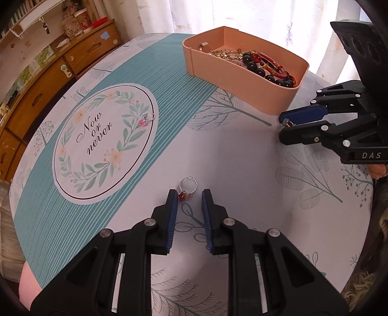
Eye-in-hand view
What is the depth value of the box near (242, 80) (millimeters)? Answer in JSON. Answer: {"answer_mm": 150}
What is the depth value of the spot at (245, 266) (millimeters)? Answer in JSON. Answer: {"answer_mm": 46}
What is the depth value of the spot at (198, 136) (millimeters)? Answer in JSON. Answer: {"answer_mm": 158}
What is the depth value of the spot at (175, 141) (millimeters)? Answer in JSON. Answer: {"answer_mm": 158}
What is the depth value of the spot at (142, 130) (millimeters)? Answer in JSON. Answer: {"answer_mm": 171}
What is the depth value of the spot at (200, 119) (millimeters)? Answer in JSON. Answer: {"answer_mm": 168}
